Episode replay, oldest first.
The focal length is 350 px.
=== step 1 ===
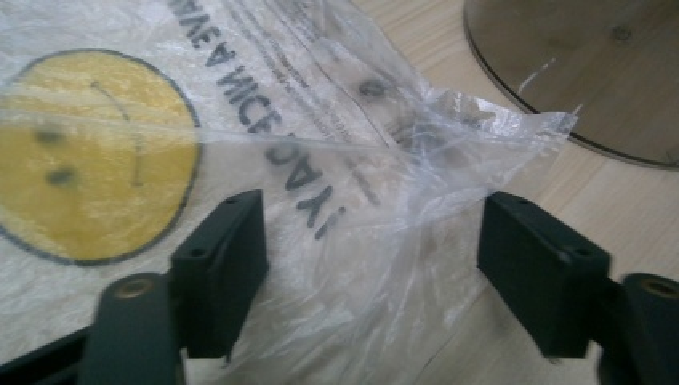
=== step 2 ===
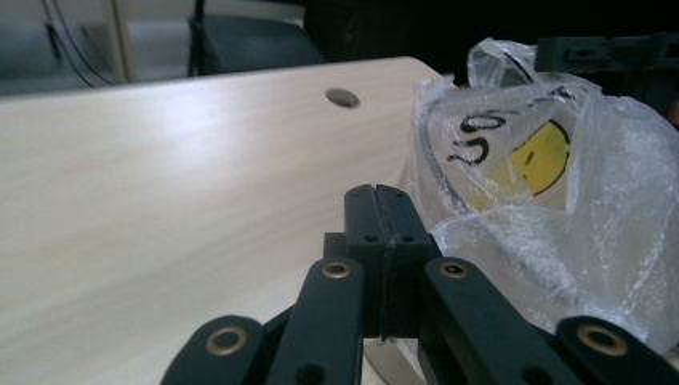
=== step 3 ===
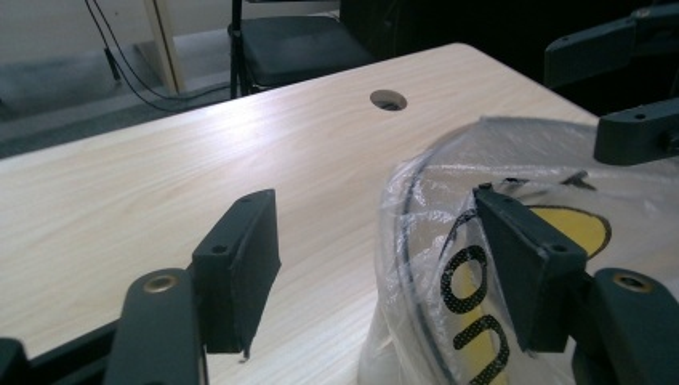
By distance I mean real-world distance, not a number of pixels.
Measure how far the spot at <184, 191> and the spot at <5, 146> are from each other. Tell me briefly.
Estimated: 1311 millimeters.
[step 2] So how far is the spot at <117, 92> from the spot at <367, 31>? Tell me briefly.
The distance is about 947 millimeters.
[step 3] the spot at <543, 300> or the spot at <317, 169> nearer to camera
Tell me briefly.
The spot at <543, 300> sits closer.
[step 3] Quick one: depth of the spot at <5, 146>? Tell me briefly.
I'd estimate 1163 millimeters.
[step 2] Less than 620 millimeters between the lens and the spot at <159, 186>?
yes
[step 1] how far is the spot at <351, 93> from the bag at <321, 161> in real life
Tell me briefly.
It comes to 43 millimeters.
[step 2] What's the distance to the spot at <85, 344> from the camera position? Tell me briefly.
Maybe 204 millimeters.
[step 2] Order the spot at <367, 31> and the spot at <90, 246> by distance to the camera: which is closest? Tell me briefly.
The spot at <90, 246>, by the look of it.
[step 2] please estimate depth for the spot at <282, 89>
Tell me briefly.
Looks like 460 millimeters.
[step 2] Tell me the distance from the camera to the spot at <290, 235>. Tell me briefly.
299 millimeters or so.
